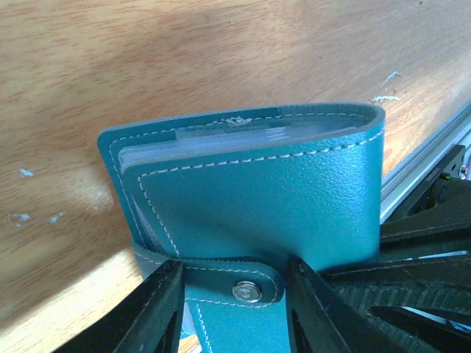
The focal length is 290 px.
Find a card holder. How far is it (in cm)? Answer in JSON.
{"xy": [241, 205], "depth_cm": 7.7}
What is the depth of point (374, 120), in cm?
6.8
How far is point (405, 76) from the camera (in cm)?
23.5
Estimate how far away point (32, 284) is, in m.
0.091
